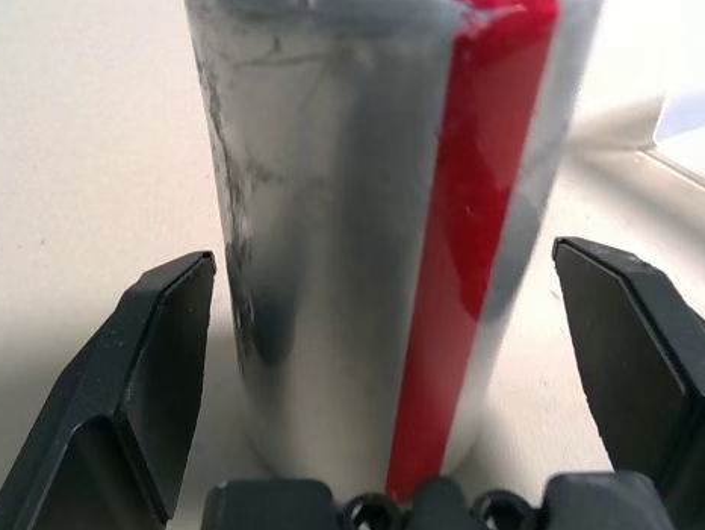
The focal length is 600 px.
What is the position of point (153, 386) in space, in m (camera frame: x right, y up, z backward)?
(-0.030, -0.018, -0.089)

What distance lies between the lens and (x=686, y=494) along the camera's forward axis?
3.20 inches

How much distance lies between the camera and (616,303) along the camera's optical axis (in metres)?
0.099

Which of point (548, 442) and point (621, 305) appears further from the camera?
point (548, 442)

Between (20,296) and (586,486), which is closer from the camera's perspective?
(586,486)

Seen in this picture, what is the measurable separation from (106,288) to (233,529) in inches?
4.70

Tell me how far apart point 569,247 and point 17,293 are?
0.465ft

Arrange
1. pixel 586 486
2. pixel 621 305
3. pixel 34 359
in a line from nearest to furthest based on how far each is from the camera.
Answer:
pixel 586 486
pixel 621 305
pixel 34 359

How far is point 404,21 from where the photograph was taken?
0.061 m

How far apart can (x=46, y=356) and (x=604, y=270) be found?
129 mm

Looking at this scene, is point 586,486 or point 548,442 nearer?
point 586,486

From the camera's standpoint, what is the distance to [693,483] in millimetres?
80

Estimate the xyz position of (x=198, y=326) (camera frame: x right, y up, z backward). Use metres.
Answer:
(-0.029, -0.011, -0.111)

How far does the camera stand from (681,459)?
0.081 metres

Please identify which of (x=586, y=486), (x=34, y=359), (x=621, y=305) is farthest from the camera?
(x=34, y=359)

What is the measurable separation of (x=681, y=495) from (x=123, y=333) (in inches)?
3.22

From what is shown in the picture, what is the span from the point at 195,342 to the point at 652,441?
0.076 metres

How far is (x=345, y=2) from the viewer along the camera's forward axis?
0.060 m

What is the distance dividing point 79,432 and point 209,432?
0.218ft

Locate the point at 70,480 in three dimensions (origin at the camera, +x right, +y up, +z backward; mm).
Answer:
(-35, -27, -74)

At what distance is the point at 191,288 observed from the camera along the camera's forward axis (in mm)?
109

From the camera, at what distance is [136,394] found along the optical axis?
8.2 centimetres

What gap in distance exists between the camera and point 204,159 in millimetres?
217
